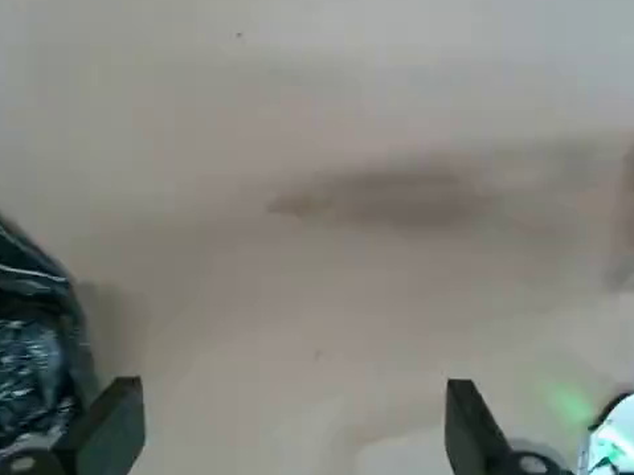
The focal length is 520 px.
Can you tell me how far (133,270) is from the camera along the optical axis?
0.540 metres

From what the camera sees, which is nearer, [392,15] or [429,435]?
[392,15]

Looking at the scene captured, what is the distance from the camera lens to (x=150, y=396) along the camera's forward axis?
1.966 ft

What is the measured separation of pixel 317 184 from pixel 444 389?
1.318ft

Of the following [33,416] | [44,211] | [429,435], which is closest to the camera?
[44,211]

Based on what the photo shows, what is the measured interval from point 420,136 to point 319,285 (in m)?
0.218

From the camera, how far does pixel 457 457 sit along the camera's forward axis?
12.6 centimetres

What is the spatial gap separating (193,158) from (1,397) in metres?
0.308

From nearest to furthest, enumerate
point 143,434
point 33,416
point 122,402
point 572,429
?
point 122,402 → point 143,434 → point 33,416 → point 572,429

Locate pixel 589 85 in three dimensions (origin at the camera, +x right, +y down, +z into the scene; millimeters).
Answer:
(378, -211, 695)

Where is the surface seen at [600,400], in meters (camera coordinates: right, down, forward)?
(0.534, 0.307, 0.963)

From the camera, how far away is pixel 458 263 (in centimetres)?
71.0

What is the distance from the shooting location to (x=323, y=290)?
2.095ft

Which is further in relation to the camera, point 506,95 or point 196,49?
point 506,95

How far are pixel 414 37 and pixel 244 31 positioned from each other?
7.73 inches

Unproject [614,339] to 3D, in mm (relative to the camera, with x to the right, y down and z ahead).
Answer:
(536, 183, 916)

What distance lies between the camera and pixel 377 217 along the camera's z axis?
634 millimetres

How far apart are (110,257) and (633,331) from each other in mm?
899

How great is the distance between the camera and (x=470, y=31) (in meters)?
0.595

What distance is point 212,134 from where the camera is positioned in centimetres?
52.3

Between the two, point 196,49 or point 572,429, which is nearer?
point 196,49

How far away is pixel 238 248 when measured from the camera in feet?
1.893

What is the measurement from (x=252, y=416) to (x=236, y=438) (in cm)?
3.6
